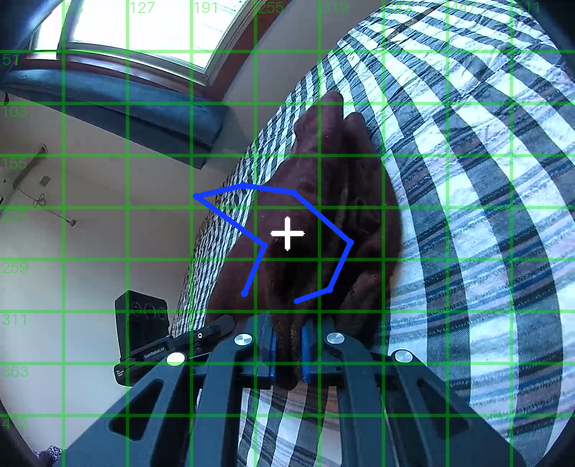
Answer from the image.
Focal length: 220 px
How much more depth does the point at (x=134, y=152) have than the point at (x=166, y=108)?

approx. 24.8 centimetres

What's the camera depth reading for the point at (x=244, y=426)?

approx. 16.8 centimetres

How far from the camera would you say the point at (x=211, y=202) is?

approx. 118.9 centimetres

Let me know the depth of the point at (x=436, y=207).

approx. 10.6 centimetres

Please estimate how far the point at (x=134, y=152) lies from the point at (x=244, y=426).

approx. 123.9 centimetres

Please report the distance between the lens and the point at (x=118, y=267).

approx. 97.1 centimetres

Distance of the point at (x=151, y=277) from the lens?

approx. 108.3 centimetres

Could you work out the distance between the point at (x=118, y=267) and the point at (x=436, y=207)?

approx. 138.5 centimetres

